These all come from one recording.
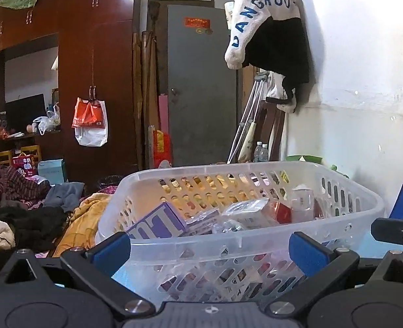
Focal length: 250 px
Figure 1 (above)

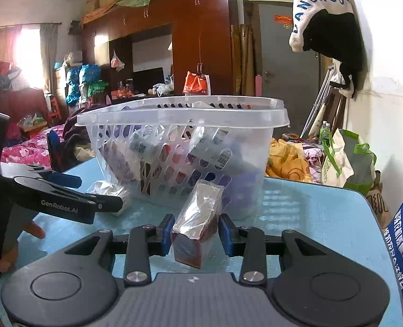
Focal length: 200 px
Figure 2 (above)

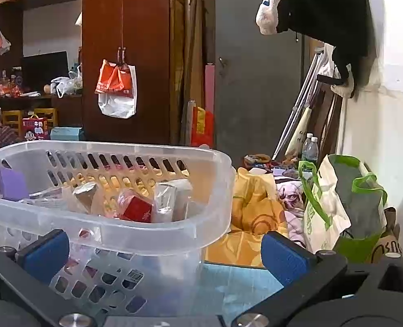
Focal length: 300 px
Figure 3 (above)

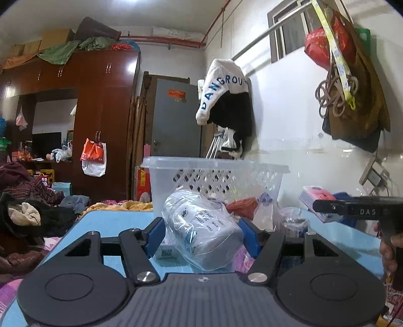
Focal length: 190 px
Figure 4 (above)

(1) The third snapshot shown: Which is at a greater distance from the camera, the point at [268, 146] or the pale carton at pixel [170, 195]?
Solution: The point at [268, 146].
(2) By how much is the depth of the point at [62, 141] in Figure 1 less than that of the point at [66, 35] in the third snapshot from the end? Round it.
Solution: 0.4 metres.
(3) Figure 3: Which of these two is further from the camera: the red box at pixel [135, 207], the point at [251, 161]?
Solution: The point at [251, 161].
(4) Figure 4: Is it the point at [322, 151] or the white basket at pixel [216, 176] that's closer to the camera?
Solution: The white basket at pixel [216, 176].
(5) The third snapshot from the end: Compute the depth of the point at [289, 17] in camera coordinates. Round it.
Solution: 1.8 metres.
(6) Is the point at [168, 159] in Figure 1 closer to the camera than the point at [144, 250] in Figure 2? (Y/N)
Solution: N.
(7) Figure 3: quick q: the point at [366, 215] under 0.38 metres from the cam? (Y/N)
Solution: N.
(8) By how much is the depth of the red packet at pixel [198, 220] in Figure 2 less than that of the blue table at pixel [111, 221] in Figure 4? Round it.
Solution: 0.2 metres.
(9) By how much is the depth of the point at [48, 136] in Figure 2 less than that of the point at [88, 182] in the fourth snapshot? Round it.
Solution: 1.3 metres.
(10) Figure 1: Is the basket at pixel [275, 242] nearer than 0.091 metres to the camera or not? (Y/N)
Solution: N.
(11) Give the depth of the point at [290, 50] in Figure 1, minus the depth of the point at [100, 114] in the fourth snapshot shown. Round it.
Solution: -0.9 metres.
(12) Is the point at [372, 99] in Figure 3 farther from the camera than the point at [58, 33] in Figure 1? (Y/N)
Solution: N.
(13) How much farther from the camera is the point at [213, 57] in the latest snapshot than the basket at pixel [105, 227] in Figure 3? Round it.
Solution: 2.2 metres.
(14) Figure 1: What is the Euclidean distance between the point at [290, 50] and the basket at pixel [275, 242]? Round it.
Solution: 1.3 metres.
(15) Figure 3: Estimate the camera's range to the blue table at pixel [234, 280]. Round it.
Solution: 0.3 metres.
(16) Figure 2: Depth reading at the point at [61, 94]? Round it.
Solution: 2.7 metres.
